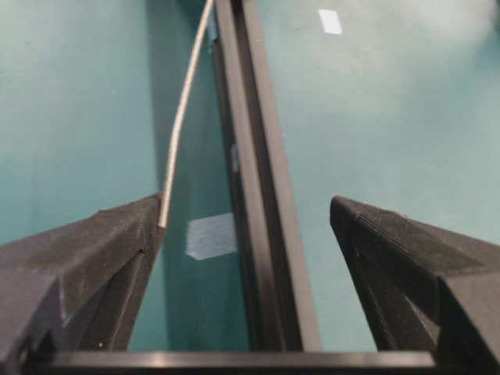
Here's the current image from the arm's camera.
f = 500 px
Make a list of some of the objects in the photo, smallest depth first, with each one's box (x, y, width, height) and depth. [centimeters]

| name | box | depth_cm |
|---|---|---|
| black metal rail | [212, 0, 108, 351] | 17.0 |
| white tape piece | [186, 213, 52, 47] | 21.0 |
| white tape piece | [319, 9, 24, 26] | 29.3 |

